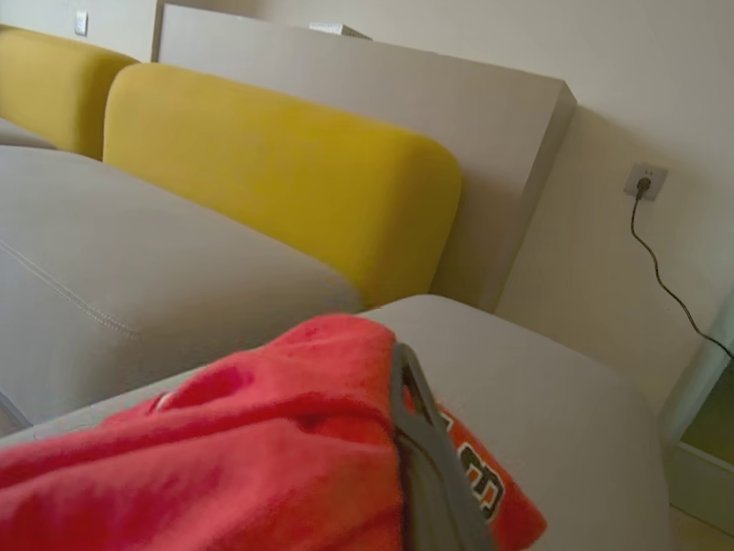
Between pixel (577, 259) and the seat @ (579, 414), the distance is 69.8 cm.
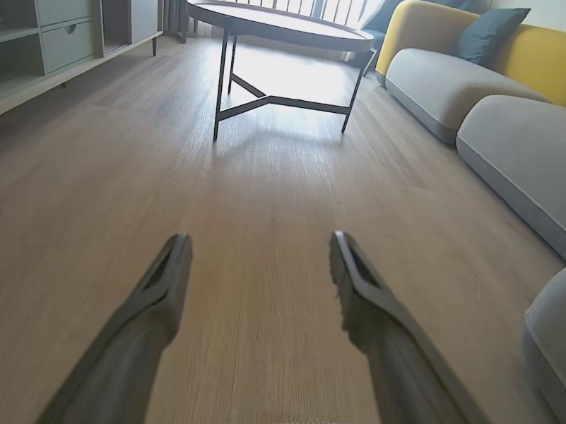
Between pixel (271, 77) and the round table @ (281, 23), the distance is 109.0 cm.
